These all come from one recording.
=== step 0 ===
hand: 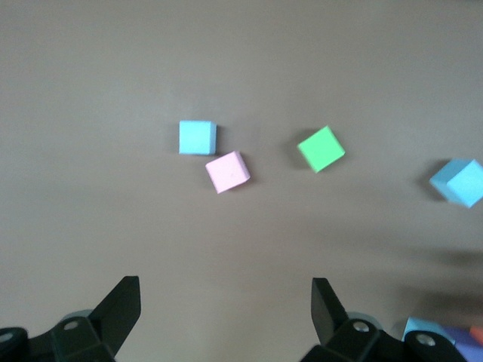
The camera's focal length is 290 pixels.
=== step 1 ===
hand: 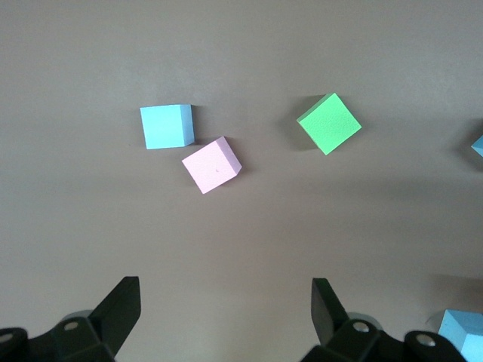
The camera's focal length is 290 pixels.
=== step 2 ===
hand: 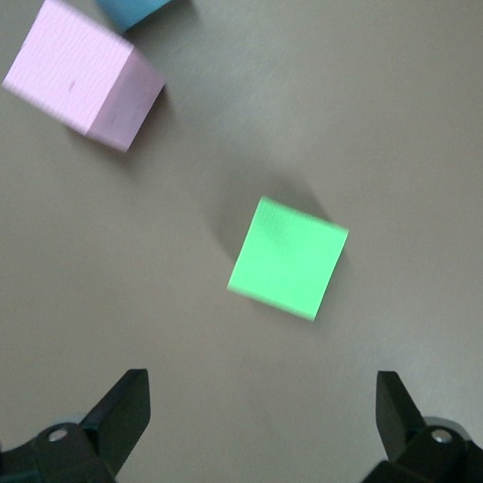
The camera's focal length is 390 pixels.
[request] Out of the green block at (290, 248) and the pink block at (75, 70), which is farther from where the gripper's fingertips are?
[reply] pink block
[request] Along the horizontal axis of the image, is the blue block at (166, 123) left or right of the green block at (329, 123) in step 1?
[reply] left
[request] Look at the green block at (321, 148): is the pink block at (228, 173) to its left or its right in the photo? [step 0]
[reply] left
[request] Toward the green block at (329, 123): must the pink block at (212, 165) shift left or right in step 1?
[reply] right
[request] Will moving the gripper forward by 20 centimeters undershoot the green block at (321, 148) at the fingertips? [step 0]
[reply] yes
